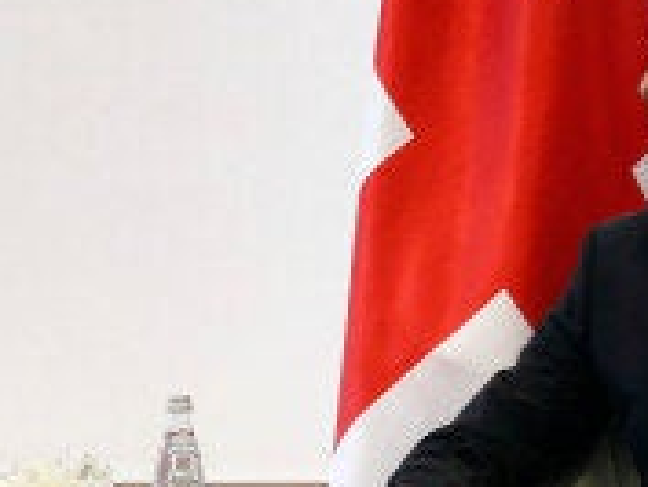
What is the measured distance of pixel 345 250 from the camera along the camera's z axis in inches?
151

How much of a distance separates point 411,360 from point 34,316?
0.84m

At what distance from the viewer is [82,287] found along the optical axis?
147 inches

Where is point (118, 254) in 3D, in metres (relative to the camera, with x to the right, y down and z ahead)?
(-0.36, 0.02, 3.74)

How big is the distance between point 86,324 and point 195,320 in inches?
7.8

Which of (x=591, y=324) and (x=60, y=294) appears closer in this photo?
(x=591, y=324)

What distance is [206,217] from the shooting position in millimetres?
3770

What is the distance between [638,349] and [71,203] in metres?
1.29

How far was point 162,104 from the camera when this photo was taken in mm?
3747

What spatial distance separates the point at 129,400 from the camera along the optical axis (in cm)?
373

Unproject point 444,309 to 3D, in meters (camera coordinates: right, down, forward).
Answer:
(0.18, 0.10, 3.17)

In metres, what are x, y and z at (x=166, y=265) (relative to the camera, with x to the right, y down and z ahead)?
(-0.28, 0.04, 3.75)

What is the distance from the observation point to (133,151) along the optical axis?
147 inches

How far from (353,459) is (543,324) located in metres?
0.41

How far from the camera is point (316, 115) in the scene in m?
3.81

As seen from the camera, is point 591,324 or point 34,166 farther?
point 34,166

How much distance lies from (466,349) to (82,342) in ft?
2.82

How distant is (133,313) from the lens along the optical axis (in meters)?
3.74

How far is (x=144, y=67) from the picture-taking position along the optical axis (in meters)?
3.74

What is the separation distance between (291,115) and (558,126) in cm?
73
